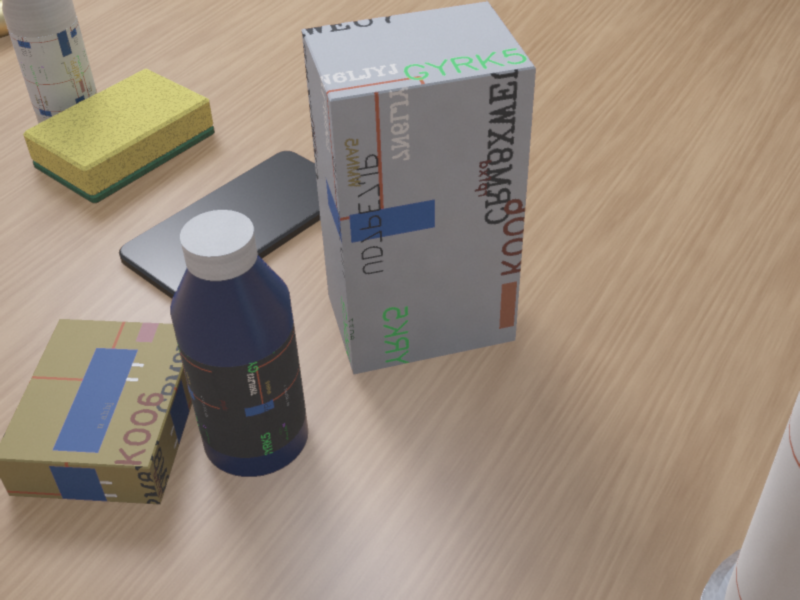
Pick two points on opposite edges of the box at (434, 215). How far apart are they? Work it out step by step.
True size ≈ 17.6 cm
Edge pixels: (414, 12), (449, 353)
Apparent size = √((449 - 414)² + (353 - 12)²) = 343 px
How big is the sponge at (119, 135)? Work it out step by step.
True size ≈ 11.4 cm
Edge pixels: (46, 174), (199, 95)
Apparent size = √((199 - 46)² + (174 - 95)²) = 172 px
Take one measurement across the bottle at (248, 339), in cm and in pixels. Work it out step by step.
True size ≈ 5.0 cm
Edge pixels: (181, 356), (294, 329)
Apparent size = √((294 - 181)² + (356 - 329)²) = 116 px
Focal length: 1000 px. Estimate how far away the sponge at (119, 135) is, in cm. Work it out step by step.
Depth = focal length · true size / apparent size = 1000 · 11.4 / 172 = 66.3 cm
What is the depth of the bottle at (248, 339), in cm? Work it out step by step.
Depth = focal length · true size / apparent size = 1000 · 5.0 / 116 = 43.1 cm
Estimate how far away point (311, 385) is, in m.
0.520
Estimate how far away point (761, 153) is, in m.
0.662
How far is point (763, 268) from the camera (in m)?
0.578
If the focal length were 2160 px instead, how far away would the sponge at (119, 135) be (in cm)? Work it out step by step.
Depth = focal length · true size / apparent size = 2160 · 11.4 / 172 = 143.2 cm
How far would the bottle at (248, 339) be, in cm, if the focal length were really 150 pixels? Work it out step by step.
Depth = focal length · true size / apparent size = 150 · 5.0 / 116 = 6.5 cm
